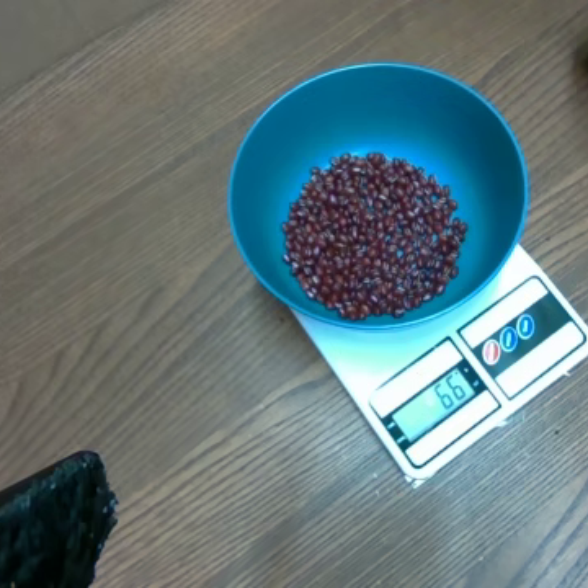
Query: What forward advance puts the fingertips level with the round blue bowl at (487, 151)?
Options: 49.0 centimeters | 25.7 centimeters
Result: 25.7 centimeters
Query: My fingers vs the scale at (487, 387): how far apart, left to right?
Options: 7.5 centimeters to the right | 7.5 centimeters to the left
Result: 7.5 centimeters to the right
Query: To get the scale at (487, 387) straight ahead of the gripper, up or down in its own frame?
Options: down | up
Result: down
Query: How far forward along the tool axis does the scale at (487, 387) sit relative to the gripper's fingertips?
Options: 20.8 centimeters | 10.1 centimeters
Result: 20.8 centimeters
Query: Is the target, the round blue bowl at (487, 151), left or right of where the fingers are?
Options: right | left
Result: right
